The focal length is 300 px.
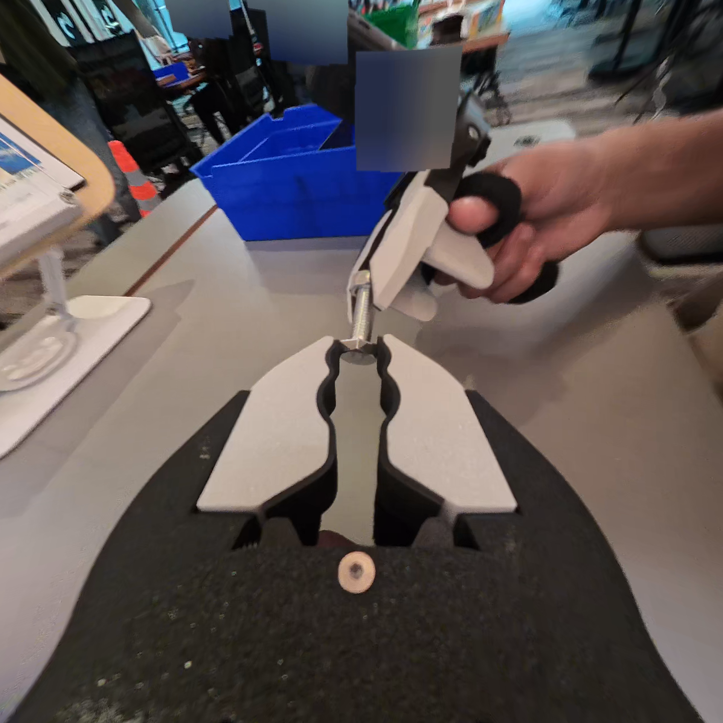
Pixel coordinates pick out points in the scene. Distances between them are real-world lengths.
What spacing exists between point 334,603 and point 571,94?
149.23 inches

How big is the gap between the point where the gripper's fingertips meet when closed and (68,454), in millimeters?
288

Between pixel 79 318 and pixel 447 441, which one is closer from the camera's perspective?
pixel 447 441

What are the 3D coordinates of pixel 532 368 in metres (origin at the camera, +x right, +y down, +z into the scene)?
(0.126, 0.005, 0.224)

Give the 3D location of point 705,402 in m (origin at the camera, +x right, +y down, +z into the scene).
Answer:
(0.212, 0.025, 0.186)

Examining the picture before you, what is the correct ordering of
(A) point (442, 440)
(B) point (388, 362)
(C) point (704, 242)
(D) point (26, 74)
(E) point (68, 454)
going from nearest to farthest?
(A) point (442, 440)
(B) point (388, 362)
(E) point (68, 454)
(C) point (704, 242)
(D) point (26, 74)

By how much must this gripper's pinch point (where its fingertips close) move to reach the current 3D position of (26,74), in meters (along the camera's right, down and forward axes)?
(-1.423, -1.209, 1.145)

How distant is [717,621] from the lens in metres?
0.131

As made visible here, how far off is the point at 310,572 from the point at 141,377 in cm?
33.1

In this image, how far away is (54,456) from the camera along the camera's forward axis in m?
0.260

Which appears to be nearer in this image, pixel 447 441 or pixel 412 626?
pixel 412 626

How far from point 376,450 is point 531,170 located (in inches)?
7.49

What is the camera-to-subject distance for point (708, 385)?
19.2 cm

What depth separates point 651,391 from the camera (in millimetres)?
197

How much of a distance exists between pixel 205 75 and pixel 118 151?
80.96 inches

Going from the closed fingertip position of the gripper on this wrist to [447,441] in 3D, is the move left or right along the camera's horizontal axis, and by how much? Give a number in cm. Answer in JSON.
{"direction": "right", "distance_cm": 2.3}

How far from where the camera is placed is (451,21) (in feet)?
3.982

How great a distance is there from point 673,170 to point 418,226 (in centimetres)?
19.6

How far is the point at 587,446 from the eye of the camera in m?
0.184

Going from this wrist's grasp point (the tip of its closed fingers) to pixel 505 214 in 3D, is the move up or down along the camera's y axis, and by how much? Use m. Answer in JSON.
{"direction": "up", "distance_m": 0.062}

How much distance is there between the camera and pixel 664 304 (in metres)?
0.236

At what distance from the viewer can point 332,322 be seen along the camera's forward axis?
0.299 m

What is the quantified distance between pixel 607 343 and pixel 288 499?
257mm

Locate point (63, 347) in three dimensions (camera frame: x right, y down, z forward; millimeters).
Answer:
(-343, -16, 349)

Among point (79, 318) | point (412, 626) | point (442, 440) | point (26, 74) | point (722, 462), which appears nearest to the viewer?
point (412, 626)

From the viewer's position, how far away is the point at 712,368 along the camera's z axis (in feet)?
0.699

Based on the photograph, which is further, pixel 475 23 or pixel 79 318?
pixel 475 23
